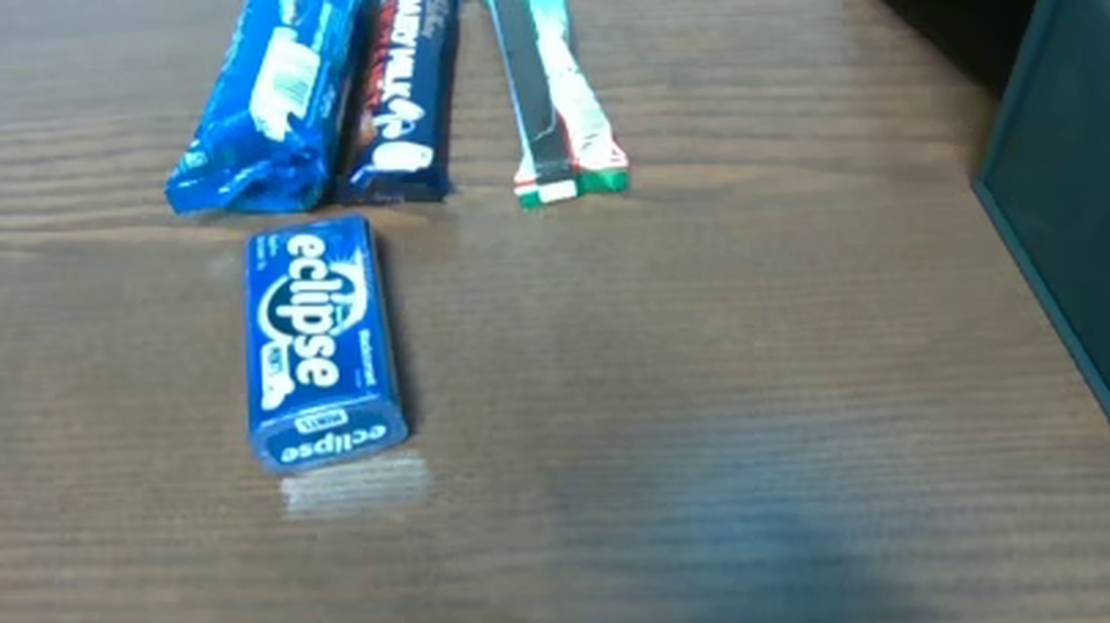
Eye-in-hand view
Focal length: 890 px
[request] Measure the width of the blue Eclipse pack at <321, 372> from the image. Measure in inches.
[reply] 1.5 in
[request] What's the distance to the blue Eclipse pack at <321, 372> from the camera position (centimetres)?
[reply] 23.7 cm
